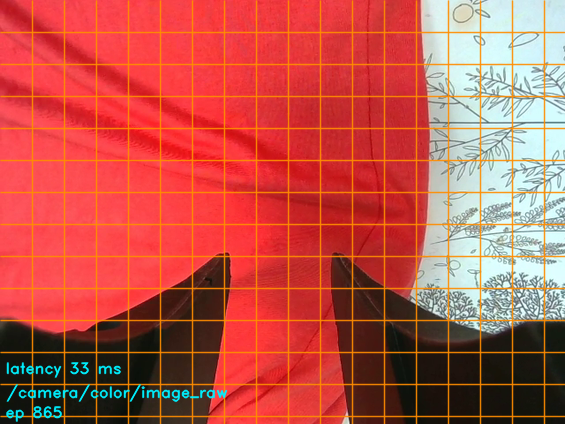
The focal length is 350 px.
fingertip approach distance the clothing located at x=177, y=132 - 0.091 meters.
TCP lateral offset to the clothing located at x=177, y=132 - Left by 0.062 meters.
